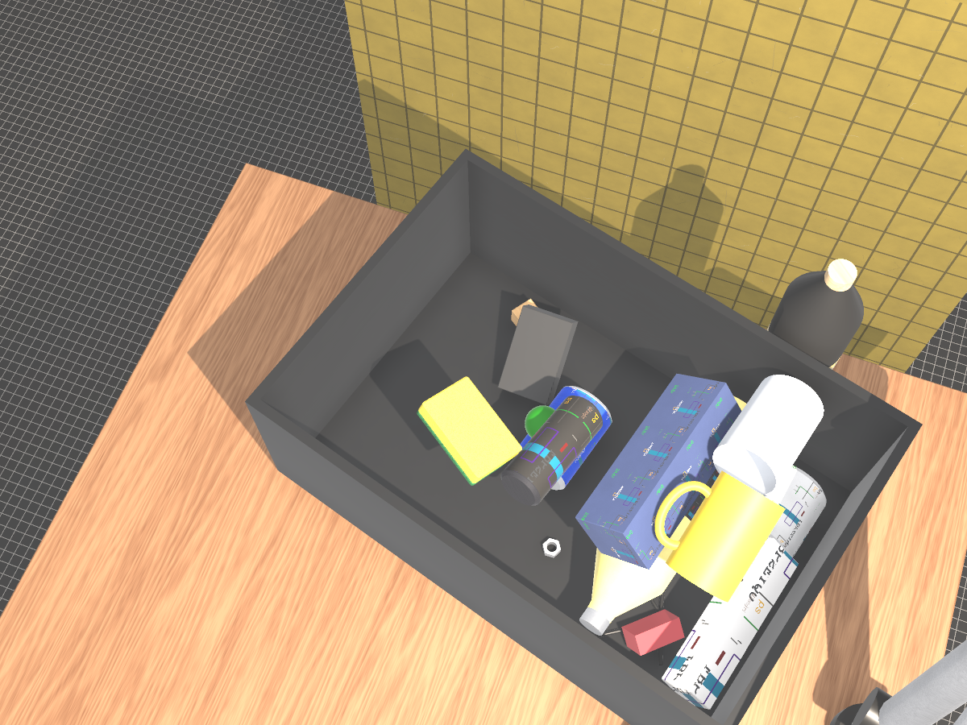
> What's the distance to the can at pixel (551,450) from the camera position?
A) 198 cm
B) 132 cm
B) 132 cm
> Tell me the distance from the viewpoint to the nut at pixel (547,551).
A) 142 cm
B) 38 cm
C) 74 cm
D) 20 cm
A) 142 cm
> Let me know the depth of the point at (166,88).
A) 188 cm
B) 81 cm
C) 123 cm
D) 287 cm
D) 287 cm
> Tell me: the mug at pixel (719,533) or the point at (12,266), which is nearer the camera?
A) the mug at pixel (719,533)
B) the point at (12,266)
A) the mug at pixel (719,533)
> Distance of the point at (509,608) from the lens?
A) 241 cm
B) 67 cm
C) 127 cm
C) 127 cm
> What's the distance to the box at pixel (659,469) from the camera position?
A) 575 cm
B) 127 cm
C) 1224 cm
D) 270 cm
B) 127 cm
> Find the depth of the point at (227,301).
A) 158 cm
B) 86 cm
A) 158 cm
